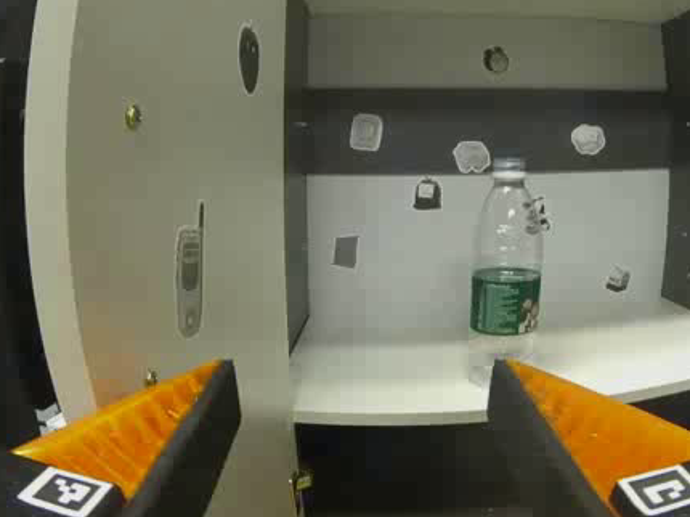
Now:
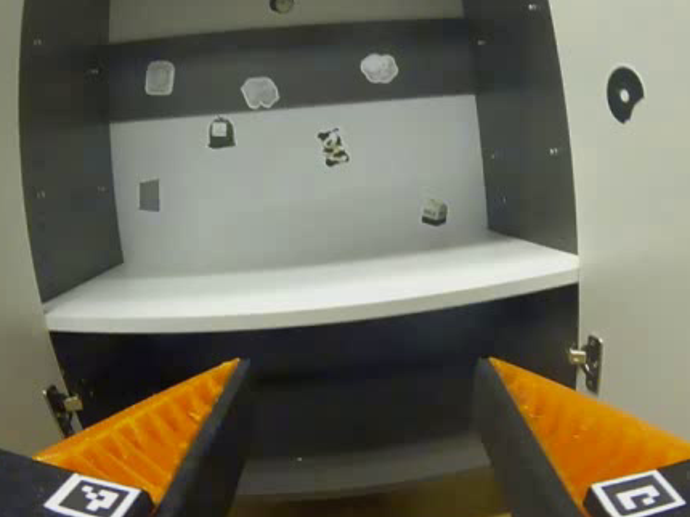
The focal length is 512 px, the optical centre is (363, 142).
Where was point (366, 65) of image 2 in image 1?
[576, 135]
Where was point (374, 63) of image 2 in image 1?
[584, 134]
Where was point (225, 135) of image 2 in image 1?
[431, 197]
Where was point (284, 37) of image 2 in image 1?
[496, 99]
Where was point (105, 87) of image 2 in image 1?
[309, 139]
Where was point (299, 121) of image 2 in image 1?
[504, 186]
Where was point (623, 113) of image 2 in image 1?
out of view
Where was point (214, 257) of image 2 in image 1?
[405, 318]
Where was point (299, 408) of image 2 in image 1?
[475, 465]
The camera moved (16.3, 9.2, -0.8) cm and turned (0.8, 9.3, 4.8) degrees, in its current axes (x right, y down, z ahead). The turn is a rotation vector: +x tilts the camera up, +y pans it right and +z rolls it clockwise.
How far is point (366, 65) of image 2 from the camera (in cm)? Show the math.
Match in image 1: (576, 135)
Lens distortion: too large to triangulate
Depth by eye ≈ 65.0 cm
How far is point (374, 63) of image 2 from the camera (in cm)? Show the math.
Match in image 1: (584, 134)
Lens distortion: too large to triangulate
Depth by eye ≈ 65.2 cm
